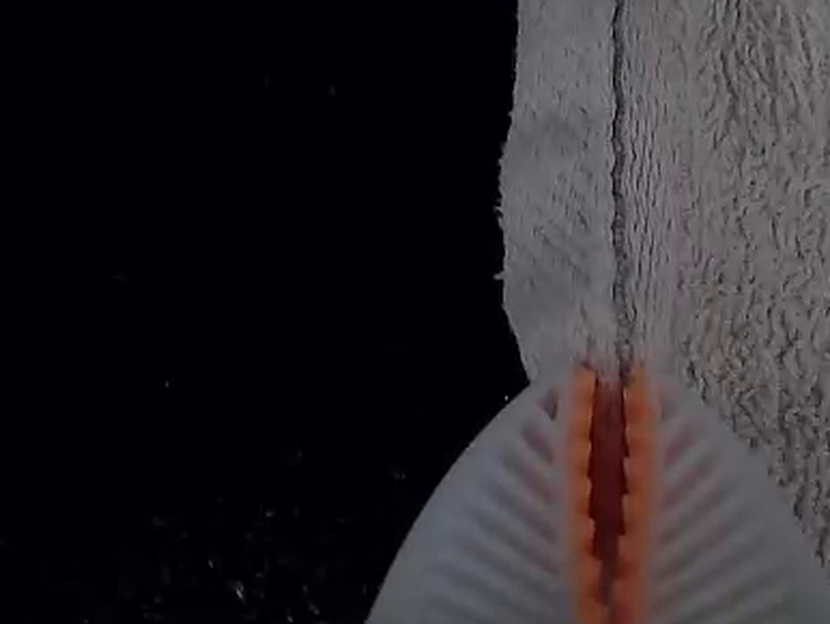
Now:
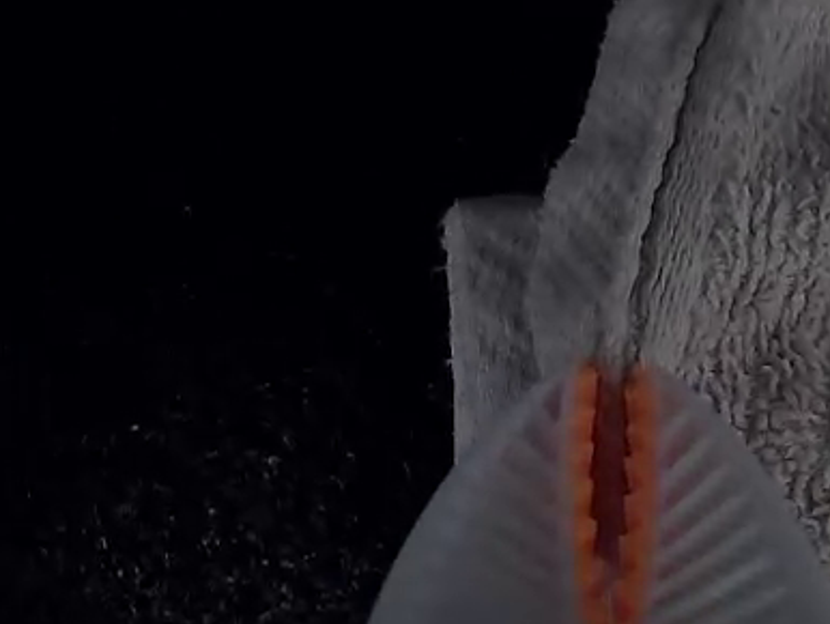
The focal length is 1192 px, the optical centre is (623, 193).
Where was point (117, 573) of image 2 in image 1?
out of view
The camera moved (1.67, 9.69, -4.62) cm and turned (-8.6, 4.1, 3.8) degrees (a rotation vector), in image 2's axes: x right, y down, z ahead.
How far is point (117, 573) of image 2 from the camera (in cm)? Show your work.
Match in image 1: out of view, so can't triangulate
Depth by eye ≈ 15.4 cm
